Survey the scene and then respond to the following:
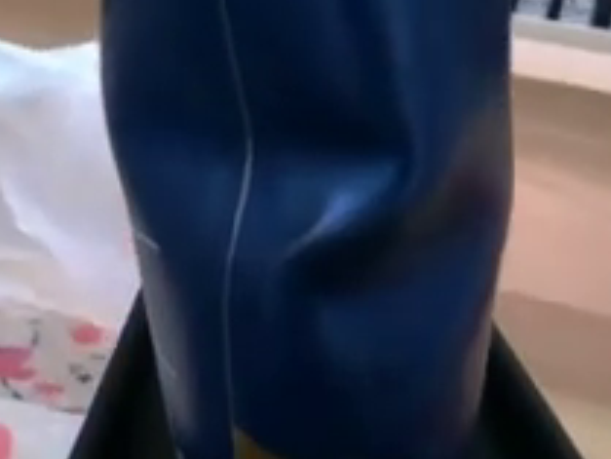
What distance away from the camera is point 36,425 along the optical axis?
39.4 centimetres

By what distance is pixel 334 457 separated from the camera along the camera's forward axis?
68 mm

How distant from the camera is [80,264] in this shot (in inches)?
19.38

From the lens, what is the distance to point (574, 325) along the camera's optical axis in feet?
2.059

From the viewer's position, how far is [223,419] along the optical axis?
0.069 m

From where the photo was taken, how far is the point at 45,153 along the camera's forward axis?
18.49 inches

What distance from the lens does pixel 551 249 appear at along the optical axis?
653 mm

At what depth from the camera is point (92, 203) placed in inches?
18.68

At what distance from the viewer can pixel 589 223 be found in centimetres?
63.9

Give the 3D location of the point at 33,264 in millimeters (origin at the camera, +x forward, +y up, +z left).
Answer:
(506, -20, 147)
